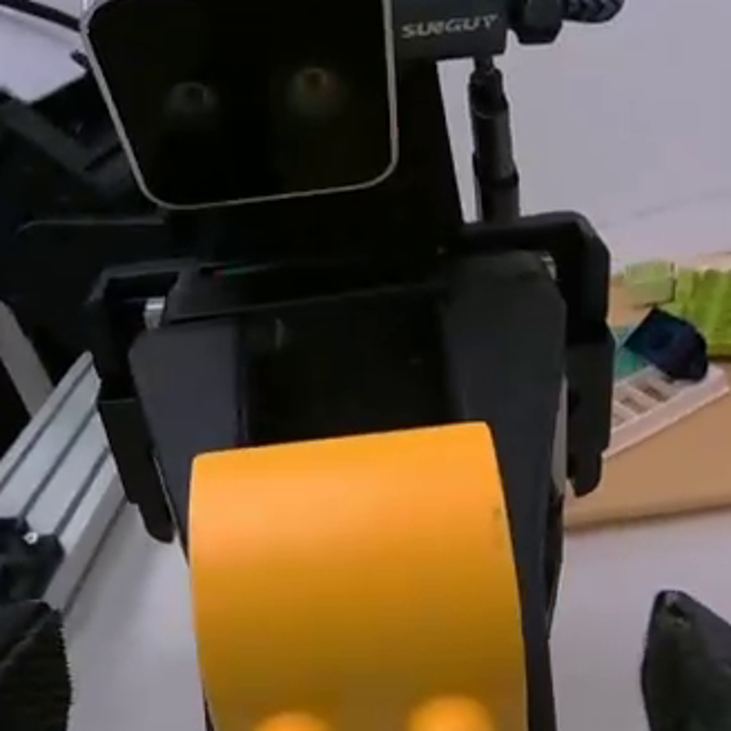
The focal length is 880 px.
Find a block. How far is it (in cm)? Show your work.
Pixel: (353, 562)
Edges: (198, 665), (522, 633)
Size in pixels = √((522 − 198)² + (665 − 633)²) = 326 px
Real size ≈ 3.2 cm
Depth = focal length × real size / size in pixels = 880 × 3.2 / 326 = 8.6 cm
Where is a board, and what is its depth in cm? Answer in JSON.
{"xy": [700, 478], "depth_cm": 47.3}
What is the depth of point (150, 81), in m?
0.13
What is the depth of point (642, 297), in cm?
63.8
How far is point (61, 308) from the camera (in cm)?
24.9
